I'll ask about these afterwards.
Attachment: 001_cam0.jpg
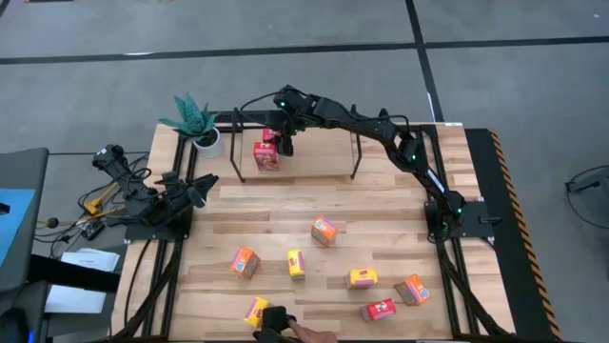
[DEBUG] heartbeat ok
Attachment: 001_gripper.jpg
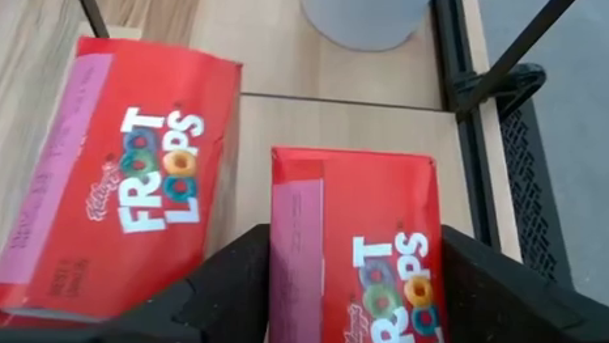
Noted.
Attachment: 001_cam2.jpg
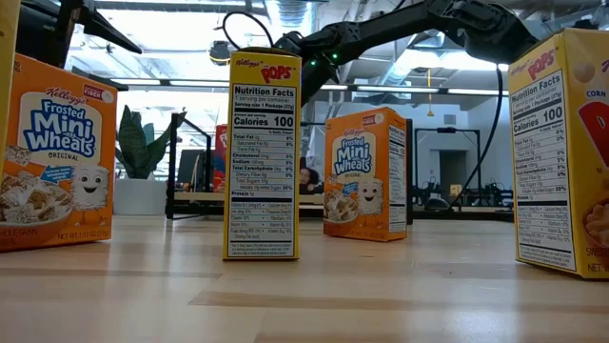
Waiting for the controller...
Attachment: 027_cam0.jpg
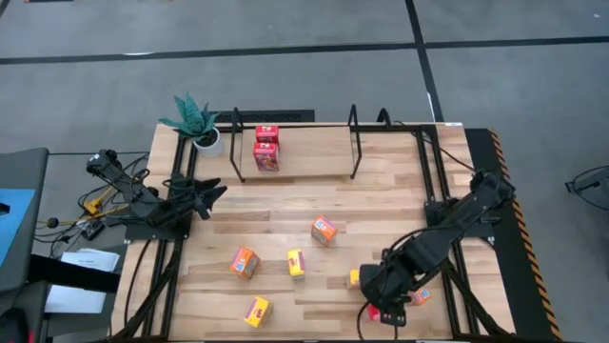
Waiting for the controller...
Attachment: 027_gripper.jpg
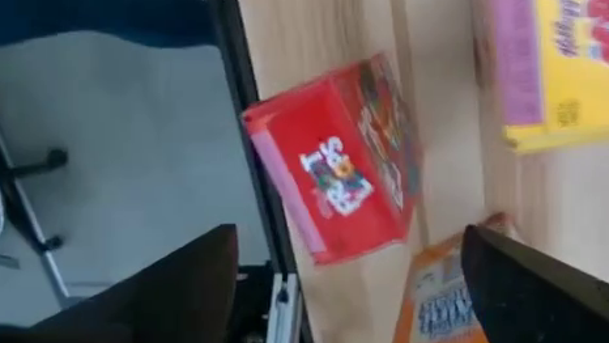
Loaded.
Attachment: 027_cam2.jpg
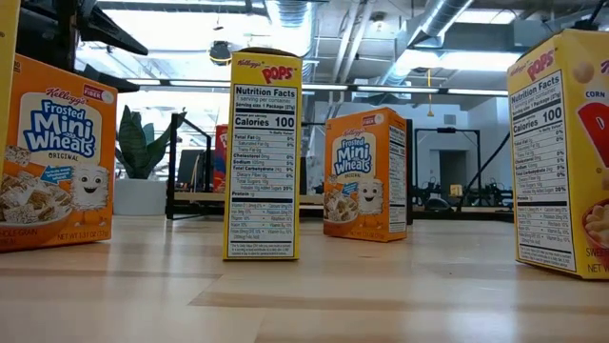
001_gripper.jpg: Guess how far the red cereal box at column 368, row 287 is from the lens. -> 8.8cm
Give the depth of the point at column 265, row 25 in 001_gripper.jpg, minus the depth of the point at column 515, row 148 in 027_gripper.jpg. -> 19.2cm
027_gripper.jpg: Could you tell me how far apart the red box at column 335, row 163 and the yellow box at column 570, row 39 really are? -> 8.1cm
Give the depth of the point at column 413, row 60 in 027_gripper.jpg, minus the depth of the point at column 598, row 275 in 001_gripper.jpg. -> -102.3cm
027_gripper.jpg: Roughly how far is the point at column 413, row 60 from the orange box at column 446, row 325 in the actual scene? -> 14.7cm
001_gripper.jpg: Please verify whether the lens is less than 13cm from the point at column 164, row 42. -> no
